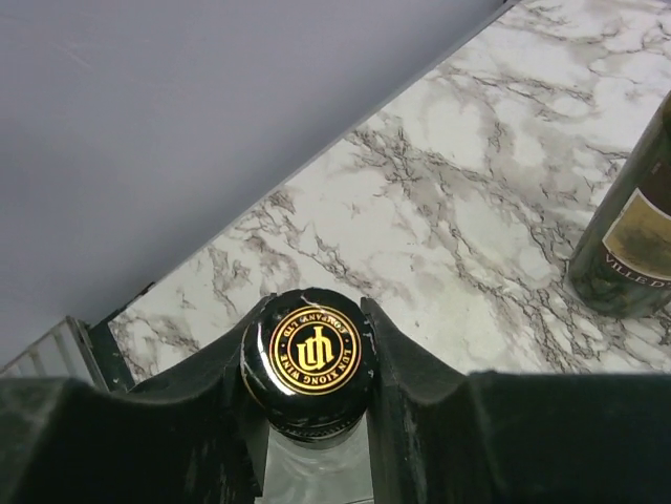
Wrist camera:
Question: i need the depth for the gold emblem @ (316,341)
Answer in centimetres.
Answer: about 10.0 centimetres

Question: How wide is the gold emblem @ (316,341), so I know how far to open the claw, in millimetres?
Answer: about 22 millimetres

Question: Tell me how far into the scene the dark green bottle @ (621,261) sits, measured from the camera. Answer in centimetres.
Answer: about 25.9 centimetres

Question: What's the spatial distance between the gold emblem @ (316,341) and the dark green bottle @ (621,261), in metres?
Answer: about 0.245 metres

